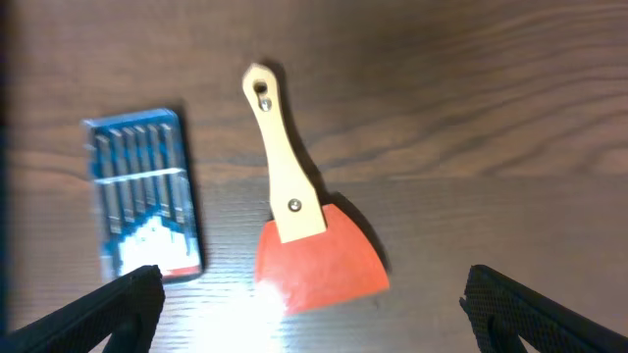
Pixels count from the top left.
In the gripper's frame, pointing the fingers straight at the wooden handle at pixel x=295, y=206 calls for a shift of 0.012 metres to the left and 0.044 metres down.
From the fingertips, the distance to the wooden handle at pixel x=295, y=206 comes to 0.134 metres.
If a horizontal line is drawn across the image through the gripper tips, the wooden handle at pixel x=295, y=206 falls above it.
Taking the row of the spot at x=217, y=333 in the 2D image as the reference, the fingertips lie above it.
